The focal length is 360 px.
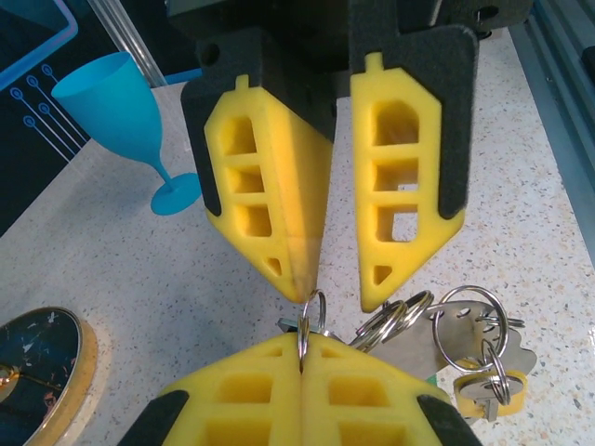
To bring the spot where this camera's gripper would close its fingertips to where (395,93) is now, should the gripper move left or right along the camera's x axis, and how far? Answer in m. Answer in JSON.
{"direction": "right", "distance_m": 0.020}

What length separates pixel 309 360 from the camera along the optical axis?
0.247ft

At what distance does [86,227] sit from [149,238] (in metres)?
0.120

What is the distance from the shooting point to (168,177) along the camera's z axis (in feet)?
1.474

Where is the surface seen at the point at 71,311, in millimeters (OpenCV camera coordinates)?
(-221, 87, 350)

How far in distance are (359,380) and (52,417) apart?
1.033 ft

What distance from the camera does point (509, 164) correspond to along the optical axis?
332 millimetres

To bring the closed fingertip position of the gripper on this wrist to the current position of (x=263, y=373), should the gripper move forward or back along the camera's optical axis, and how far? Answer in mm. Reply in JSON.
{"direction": "back", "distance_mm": 21}

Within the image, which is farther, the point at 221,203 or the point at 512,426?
the point at 512,426

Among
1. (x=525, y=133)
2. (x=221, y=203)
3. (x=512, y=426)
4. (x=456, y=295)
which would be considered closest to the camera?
(x=221, y=203)

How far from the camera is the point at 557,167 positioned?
1.028 feet

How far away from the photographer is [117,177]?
0.541 meters

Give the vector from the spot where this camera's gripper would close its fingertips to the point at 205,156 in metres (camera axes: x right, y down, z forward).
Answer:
(-0.027, -0.053, 0.009)

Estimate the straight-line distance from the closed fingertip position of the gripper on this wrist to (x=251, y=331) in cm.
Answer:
21.6

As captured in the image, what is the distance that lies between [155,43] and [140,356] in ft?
2.203

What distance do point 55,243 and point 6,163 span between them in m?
0.180

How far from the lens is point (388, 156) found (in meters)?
0.083

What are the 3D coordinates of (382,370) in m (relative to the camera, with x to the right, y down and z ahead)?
(0.017, 0.030, 0.072)

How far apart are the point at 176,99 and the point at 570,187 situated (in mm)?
617

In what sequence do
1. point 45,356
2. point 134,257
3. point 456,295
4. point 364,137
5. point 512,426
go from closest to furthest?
point 364,137
point 512,426
point 456,295
point 45,356
point 134,257

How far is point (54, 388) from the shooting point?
29.4cm

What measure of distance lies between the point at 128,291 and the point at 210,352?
0.133m

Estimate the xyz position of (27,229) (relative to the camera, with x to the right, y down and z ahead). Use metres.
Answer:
(-0.390, 0.011, 0.517)

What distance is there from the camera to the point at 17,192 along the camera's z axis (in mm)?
550

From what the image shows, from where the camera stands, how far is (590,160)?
1.039ft

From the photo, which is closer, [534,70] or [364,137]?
[364,137]

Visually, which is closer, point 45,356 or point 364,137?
point 364,137
